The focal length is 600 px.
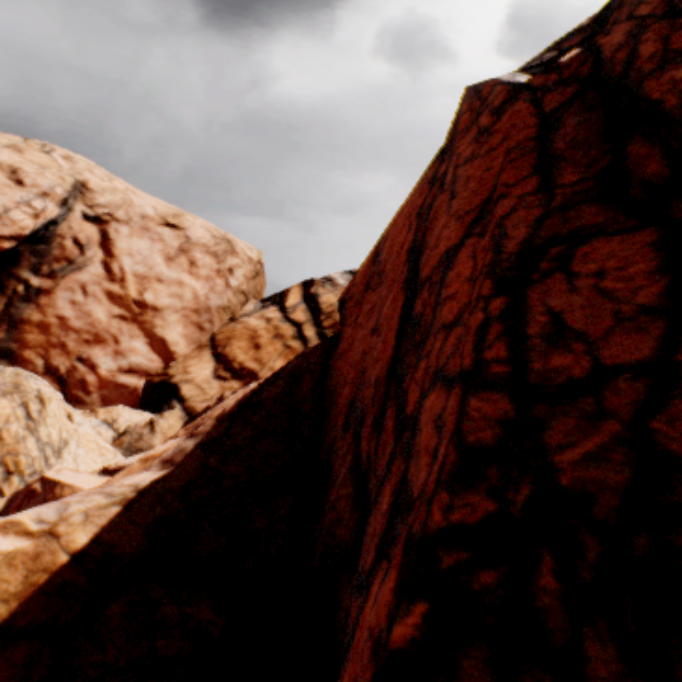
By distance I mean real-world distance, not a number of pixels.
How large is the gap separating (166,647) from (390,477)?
17.5 feet

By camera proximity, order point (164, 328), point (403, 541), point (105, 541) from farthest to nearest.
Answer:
point (164, 328), point (105, 541), point (403, 541)

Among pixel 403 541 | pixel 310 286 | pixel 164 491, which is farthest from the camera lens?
pixel 310 286

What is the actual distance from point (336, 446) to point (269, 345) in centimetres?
2802

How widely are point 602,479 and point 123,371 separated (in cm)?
3694

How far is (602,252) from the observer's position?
6399 millimetres

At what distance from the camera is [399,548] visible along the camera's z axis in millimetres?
6427

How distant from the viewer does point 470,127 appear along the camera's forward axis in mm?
10036

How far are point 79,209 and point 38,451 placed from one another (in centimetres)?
1888

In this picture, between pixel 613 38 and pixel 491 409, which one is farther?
pixel 613 38

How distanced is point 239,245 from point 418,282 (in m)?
37.0

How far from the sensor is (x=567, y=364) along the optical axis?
5857mm

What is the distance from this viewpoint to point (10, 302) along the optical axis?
35.9 m

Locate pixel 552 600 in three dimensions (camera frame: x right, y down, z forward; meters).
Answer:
(1.59, 1.96, 5.33)

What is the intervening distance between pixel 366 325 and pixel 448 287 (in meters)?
4.54

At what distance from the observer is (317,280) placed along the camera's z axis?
141ft

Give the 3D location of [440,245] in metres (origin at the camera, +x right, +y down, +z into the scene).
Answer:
(1.44, -1.47, 9.00)

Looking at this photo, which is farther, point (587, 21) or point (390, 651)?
point (587, 21)

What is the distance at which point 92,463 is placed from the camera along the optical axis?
28459 millimetres

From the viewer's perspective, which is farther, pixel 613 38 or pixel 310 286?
pixel 310 286

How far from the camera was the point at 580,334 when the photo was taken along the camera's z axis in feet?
19.6

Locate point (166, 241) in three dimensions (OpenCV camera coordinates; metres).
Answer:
(-12.66, -7.26, 41.36)

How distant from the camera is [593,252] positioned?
6.45 meters
